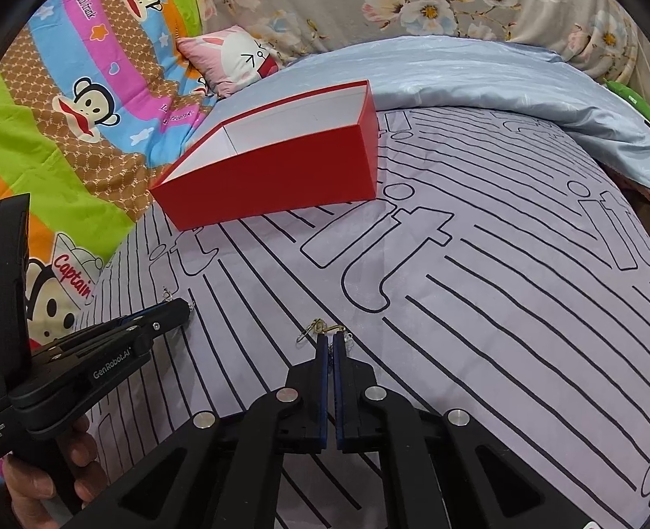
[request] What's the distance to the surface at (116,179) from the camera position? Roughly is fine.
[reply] 39 cm
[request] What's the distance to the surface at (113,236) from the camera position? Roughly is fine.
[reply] 35 cm
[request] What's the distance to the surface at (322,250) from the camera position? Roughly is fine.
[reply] 19 cm
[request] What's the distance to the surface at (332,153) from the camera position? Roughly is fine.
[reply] 18 cm
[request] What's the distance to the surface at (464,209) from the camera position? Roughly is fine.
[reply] 17 cm
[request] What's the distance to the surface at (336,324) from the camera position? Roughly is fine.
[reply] 15 cm
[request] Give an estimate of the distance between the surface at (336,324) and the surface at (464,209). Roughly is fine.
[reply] 12 cm
